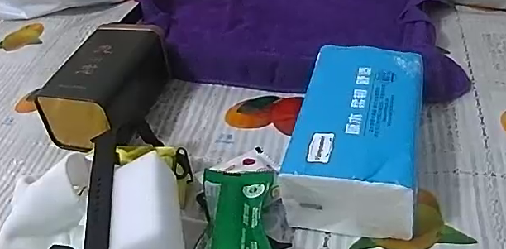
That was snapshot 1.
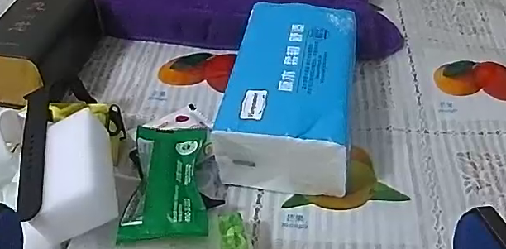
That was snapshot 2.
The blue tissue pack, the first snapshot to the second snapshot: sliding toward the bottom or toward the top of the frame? toward the top
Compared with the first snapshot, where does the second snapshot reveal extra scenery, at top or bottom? bottom
